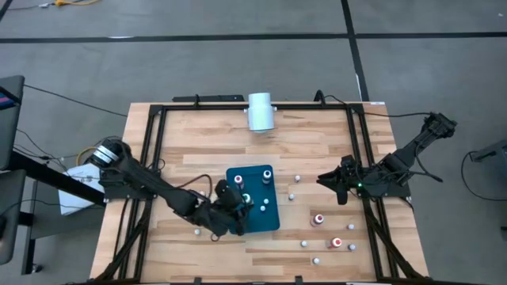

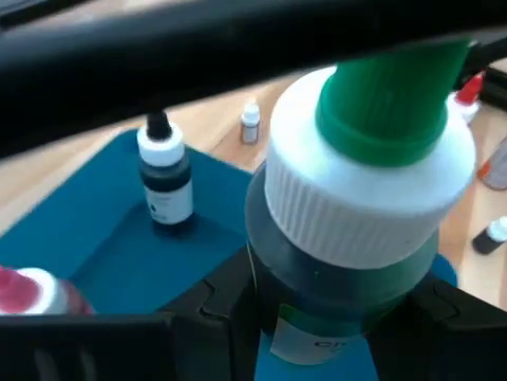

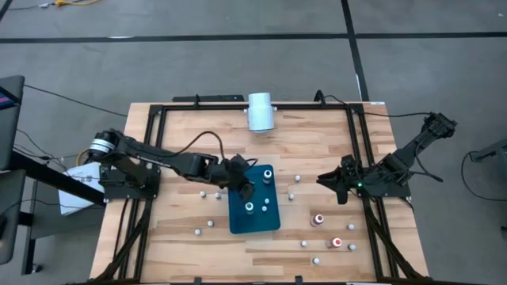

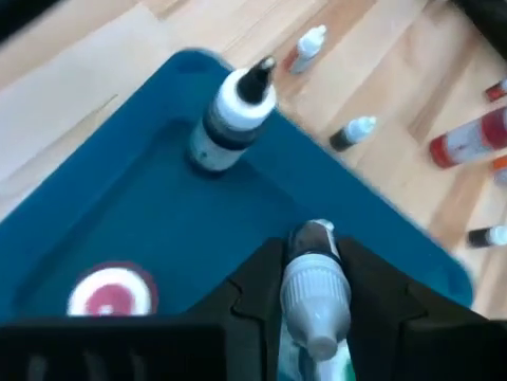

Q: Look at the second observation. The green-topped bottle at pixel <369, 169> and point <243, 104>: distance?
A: I'd say 38.4 cm.
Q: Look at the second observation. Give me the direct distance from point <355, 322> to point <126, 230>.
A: About 25.9 cm.
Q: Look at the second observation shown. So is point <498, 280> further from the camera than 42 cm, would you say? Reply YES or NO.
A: NO
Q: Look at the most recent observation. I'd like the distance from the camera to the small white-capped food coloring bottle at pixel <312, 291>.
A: 7.7 cm.
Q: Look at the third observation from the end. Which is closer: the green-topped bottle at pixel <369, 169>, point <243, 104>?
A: The green-topped bottle at pixel <369, 169> is closer.
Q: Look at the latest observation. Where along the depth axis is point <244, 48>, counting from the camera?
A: Looks like 29.9 cm.
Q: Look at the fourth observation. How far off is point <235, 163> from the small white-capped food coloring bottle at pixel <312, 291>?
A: About 19.7 cm apart.
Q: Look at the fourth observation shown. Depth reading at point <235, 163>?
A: 26.8 cm, roughly.
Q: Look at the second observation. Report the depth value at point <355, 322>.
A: Looks like 6.2 cm.
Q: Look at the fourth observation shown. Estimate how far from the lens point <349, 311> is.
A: Point <349, 311> sits about 8.2 cm away.
